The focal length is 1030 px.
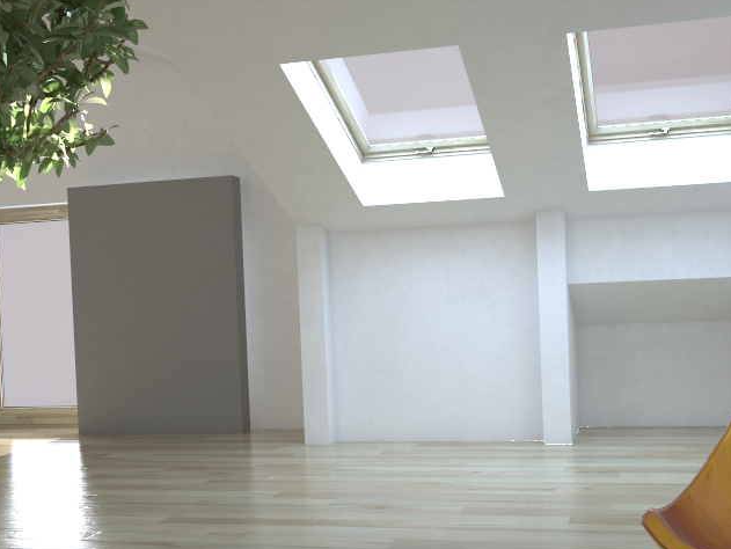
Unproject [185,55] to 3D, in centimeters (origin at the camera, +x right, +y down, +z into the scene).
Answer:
(-103, -126, 600)

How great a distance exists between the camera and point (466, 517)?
16.6ft

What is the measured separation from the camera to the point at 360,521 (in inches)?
198

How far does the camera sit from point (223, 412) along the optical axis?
8.93 meters

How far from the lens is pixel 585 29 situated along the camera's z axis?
5555mm

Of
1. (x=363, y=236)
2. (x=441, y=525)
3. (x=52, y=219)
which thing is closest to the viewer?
(x=441, y=525)

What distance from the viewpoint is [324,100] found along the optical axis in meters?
6.86

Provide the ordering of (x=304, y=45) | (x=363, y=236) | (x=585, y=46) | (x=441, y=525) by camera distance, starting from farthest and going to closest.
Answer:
(x=363, y=236) > (x=585, y=46) > (x=304, y=45) > (x=441, y=525)

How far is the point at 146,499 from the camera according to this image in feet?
19.2

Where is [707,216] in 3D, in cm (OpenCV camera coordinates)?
(245, -42, 740)

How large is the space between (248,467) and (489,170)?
270cm

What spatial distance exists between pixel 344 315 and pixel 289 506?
2.78 m

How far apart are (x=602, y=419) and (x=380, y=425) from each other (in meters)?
1.87

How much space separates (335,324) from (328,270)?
0.43m

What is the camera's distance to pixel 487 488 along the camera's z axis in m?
5.82

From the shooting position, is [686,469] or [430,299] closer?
[686,469]

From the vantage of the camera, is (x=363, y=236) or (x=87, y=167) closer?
(x=363, y=236)

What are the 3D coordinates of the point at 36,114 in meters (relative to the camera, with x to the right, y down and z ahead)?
(-0.63, -0.31, 2.00)

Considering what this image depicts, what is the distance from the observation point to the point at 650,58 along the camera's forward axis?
21.0 ft

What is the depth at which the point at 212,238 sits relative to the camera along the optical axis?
8982mm

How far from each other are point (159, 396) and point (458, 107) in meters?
3.89

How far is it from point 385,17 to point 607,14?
3.81 feet

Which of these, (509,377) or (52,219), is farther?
(52,219)
